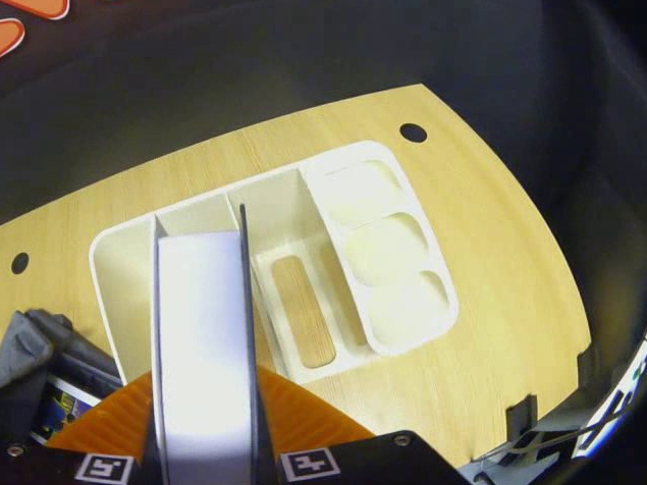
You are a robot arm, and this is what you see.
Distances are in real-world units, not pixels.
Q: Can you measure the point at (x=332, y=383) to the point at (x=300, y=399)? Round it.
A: Around 12 in
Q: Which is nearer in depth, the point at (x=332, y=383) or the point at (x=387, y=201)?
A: The point at (x=387, y=201)
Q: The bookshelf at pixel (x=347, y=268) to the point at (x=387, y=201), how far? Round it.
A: Around 4 in
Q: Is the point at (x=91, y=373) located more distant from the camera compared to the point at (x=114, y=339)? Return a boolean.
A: True
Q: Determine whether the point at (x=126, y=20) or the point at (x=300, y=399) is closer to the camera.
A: The point at (x=300, y=399)
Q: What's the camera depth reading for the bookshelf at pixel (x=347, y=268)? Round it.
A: Around 12 in
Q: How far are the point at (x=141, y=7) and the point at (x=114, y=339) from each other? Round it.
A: Around 18 in
